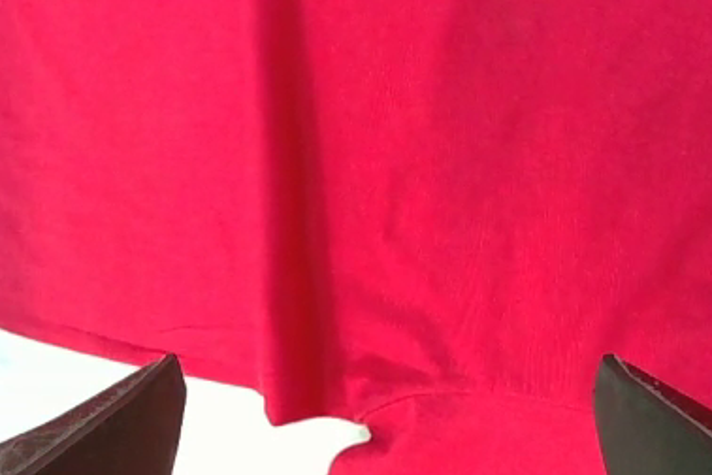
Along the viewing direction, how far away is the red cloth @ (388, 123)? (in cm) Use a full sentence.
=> In this image, the depth of the red cloth is roughly 27.0 cm.
